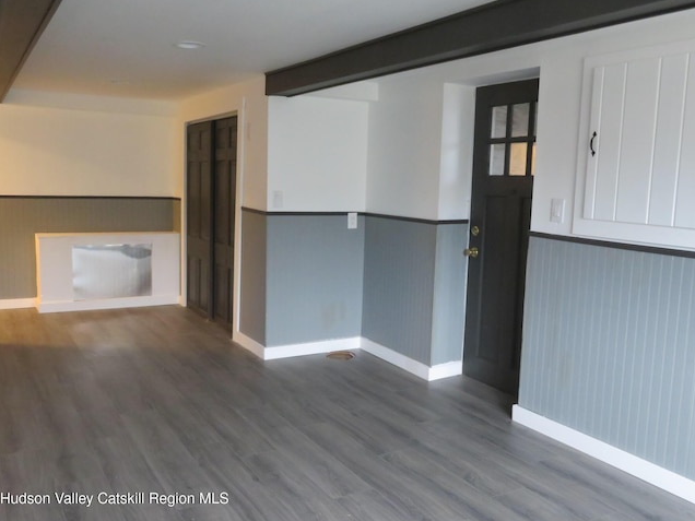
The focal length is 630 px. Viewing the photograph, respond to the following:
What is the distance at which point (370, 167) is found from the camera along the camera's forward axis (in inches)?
194

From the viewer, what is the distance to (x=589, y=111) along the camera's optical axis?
122 inches

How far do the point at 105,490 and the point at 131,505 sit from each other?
19 centimetres

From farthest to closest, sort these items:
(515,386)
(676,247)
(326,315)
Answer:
(326,315), (515,386), (676,247)

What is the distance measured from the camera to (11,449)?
3.09 m

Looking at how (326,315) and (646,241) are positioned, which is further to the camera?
(326,315)

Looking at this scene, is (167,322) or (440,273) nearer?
(440,273)

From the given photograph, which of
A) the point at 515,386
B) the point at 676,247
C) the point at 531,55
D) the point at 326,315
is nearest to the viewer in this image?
the point at 676,247

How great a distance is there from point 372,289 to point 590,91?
2386 millimetres

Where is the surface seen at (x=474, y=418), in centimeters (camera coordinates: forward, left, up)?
(369, -75, -93)

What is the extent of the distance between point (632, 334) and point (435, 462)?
3.71 ft

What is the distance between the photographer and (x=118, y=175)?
21.7ft

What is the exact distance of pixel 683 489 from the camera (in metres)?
2.80

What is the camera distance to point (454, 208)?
4281 mm

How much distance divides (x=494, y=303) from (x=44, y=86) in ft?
14.3

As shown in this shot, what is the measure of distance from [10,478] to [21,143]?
4.26 m

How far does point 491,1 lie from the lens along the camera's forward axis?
2542mm

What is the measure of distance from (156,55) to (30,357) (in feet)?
7.85

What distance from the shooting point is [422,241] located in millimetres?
4391

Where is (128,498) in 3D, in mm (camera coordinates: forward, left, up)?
(2681, 936, -1017)

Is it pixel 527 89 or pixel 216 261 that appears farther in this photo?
pixel 216 261

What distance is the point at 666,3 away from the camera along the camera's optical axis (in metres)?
2.06

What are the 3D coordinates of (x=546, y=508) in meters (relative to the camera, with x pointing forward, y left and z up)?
(2.70, -0.86, -1.07)
